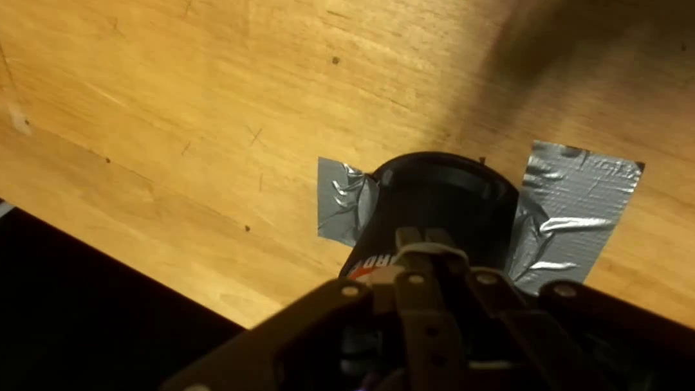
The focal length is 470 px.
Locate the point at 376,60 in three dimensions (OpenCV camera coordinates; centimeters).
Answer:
(1.5, -6.8, 23.7)

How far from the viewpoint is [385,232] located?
0.237m

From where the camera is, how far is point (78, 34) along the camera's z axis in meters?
0.311

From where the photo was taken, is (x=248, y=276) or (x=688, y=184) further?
(x=248, y=276)

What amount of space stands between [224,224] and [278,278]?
0.064 m

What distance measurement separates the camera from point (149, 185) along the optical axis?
388 millimetres

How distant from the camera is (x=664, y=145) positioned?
0.207 meters

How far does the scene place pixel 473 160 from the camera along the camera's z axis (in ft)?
0.821

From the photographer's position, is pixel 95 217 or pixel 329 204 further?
pixel 95 217

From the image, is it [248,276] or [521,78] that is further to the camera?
[248,276]

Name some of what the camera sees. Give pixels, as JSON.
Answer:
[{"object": "rubber band", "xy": [432, 249]}]

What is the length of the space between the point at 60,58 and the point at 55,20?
0.103 feet

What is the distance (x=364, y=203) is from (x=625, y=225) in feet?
0.463

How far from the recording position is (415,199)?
0.249m

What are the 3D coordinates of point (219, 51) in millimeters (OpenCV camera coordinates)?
(-74, -84, 273)

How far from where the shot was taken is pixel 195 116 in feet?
1.032

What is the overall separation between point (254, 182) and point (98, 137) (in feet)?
0.475

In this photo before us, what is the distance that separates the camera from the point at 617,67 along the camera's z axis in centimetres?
19.6
